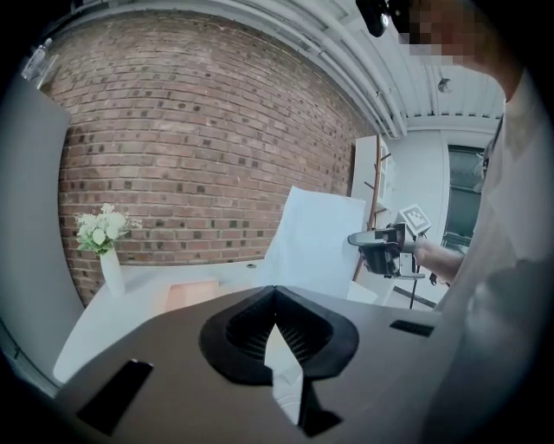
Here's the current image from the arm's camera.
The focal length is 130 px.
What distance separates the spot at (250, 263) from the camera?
The camera is separated from the spot at (250, 263) by 77.0 cm.
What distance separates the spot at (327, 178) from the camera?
The camera is separated from the spot at (327, 178) by 106.7 cm.
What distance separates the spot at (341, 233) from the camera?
The camera is separated from the spot at (341, 233) by 28.5 cm.
